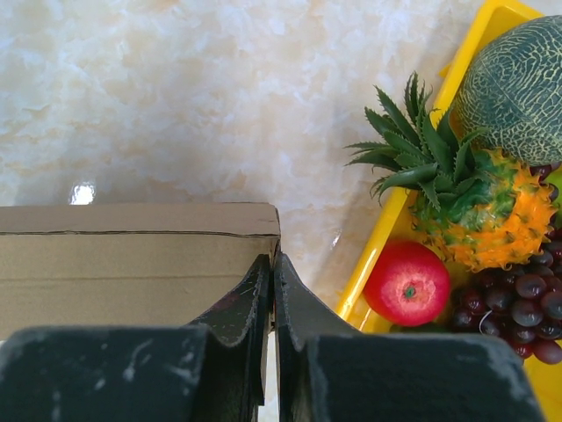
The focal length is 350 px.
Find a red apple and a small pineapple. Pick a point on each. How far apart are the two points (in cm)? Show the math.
Red apple: pixel (407, 289), depth: about 28.8 cm
Small pineapple: pixel (480, 208), depth: about 25.3 cm
Difference in the image plane: about 8.0 cm
Depth difference = 28.8 - 25.3 = 3.5 cm
Total distance = sqrt(difference in the image plane^2 + depth difference^2) = sqrt(8.0^2 + 3.5^2) = 8.7 cm
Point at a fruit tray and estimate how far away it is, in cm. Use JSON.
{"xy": [498, 17], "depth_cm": 30.9}
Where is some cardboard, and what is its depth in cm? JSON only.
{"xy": [132, 264], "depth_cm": 15.5}
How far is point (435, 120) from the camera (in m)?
0.292
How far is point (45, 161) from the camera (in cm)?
34.5
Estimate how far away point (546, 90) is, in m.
0.250
